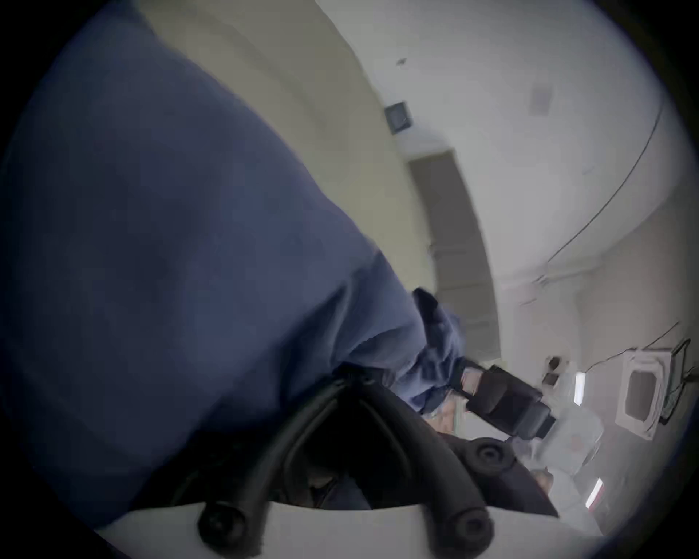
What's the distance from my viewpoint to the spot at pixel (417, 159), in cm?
109cm
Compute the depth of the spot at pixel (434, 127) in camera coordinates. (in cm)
86cm
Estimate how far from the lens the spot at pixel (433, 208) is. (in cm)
98cm
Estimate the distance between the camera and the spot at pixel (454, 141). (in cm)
92cm
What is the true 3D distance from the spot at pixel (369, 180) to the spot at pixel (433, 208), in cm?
81cm
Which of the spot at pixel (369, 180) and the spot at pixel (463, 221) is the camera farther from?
The spot at pixel (463, 221)
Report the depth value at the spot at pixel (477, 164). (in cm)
106cm
